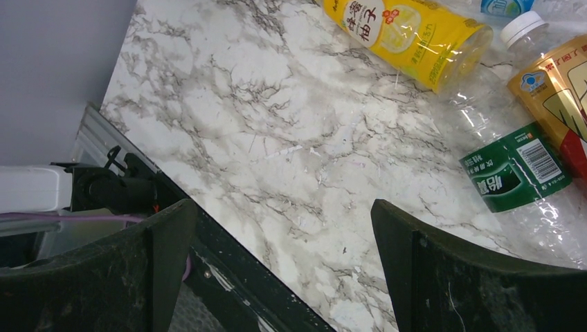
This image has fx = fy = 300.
[request] the green tea label at pixel (x=516, y=172) less than 0.12 m from the end effector fingertips
Write 1 for yes and 0 for no.
[reply] 0
[request] The marble at pixel (x=275, y=119) sits on which side of the fingers, left or right?
[reply] left
[request] How much farther forward along the approach axis is the yellow bottle at pixel (x=430, y=41) than the fingertips (meters)?
[reply] 0.169 m
[request] Give me the side offset to the yellow bottle at pixel (x=430, y=41), measured from the fingertips. (in meters)
[reply] 0.127 m to the right
